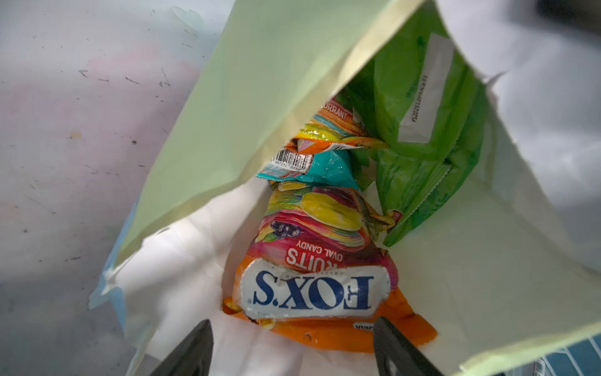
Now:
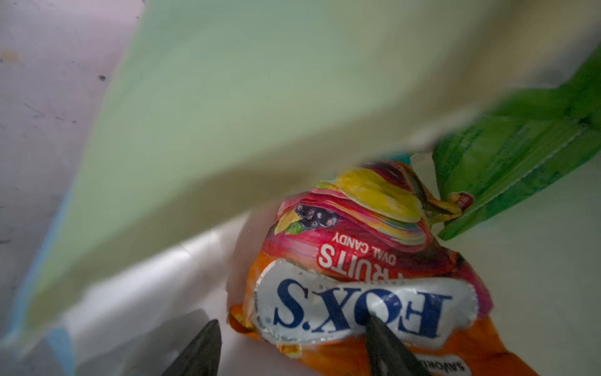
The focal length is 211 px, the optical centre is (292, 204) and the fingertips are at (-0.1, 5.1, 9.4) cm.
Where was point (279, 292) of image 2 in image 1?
[257, 280]
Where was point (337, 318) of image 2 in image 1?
[296, 296]
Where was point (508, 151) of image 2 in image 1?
[415, 180]
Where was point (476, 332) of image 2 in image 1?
[392, 300]
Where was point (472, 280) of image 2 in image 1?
[387, 264]
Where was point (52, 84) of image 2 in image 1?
[102, 150]
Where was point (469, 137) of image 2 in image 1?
[393, 170]
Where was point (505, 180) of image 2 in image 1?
[417, 200]
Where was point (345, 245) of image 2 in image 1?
[305, 249]
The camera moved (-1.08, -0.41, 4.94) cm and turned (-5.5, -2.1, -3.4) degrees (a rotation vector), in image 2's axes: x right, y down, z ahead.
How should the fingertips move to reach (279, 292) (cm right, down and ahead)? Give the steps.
In image 1: (257, 280)
Lens distortion: small, but non-square pixels can throw off triangulation
Depth ≈ 9.1 cm
Right of the camera ≈ -0.6 cm
Down from the camera ≈ 3.5 cm
From the fingertips = (right, down, depth) − fingertips = (-0.6, 3.5, 9.1) − (-0.1, 5.1, 9.4) = (-0.5, -1.6, -0.3) cm
Between the fingers? maybe
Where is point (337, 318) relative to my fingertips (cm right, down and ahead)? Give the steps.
In image 1: (296, 296)
Lens distortion: small
With the camera's turn undone = (296, 296) rotated by (5.5, 2.1, 3.4) degrees = (299, 273)
Parallax in y = 273 − 318 = -45 px
Pixels from centre = 273 − 204 = 69 px
Depth = (focal length × move down − pixels from centre × move ahead) ÷ parallax = (211 × (-0.41) − 69 × 4.94) ÷ (-45) = (-86.51 − 340.86) ÷ (-45) = -427.37 ÷ (-45) = 9.5 cm
Right of the camera ≈ 2.0 cm
Down from the camera ≈ 4.7 cm
From the fingertips = (right, down, depth) − fingertips = (2.0, 4.7, 9.5) − (-0.1, 5.1, 9.4) = (2.1, -0.4, 0.1) cm
Between the fingers? maybe
